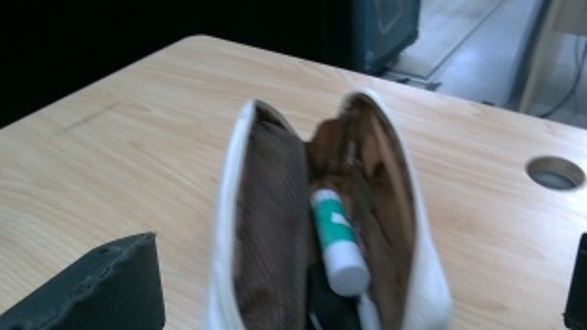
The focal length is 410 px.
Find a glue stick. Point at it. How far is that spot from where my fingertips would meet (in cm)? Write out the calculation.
Where the fingertips would meet: at (360, 251), depth ≈ 11.2 cm
Glue stick: at (345, 264), depth ≈ 23.6 cm
Ahead = object depth - fingertip depth = 23.6 - 11.2 = 12.4 cm
Right of the fingertips ≈ 0.1 cm
Down from the fingertips ≈ 1.7 cm
Distance = √(ahead² + right² + down²) = √(12.4² + 0.1² + 1.7²) = 12.5 cm
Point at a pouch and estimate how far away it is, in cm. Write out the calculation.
Location: (252, 329)
Edges: (213, 249), (443, 273)
Size in the image = √((443 - 213)² + (273 - 249)²) = 231 px
Real size ≈ 10.4 cm
Distance = focal length · real size / size in the image = 410 · 10.4 / 231 = 18.5 cm
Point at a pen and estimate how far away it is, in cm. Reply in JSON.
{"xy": [366, 310], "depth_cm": 24.5}
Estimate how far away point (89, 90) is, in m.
0.529
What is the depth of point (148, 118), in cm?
47.1
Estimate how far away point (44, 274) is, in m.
0.316
